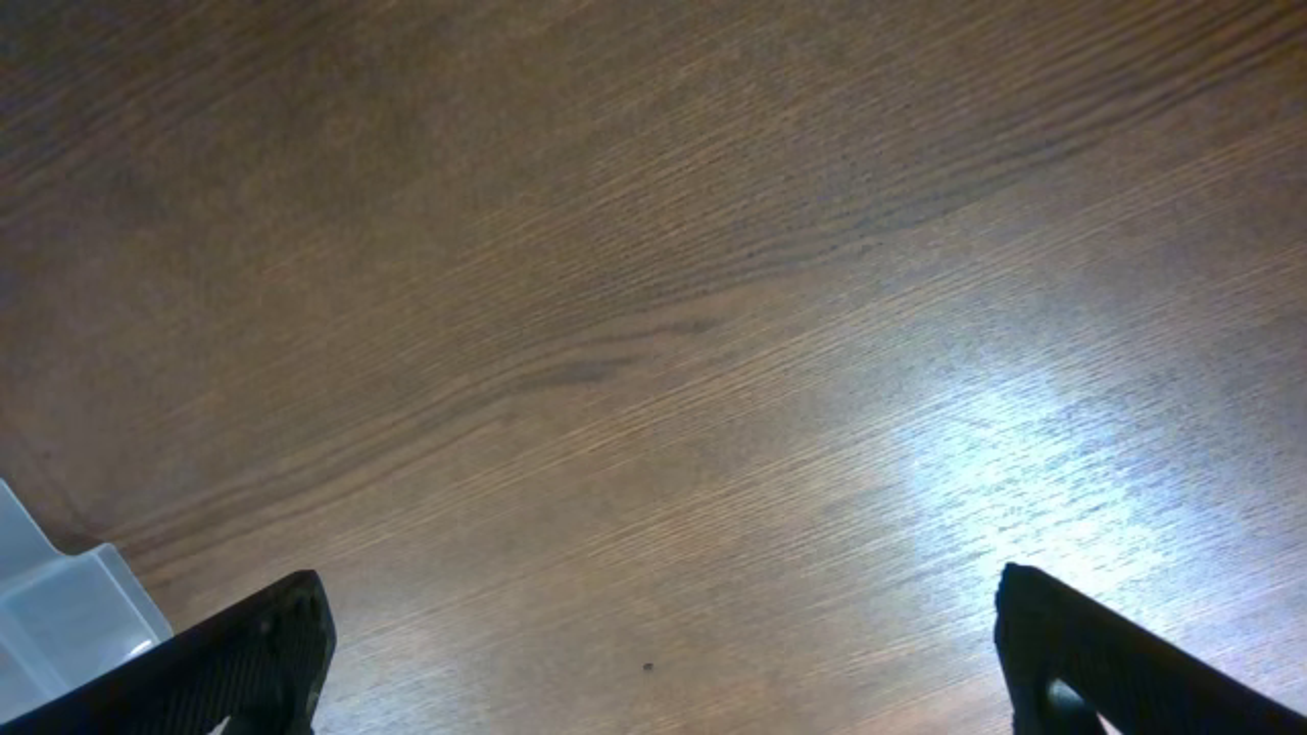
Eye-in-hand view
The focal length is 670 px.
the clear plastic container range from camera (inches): 13.0
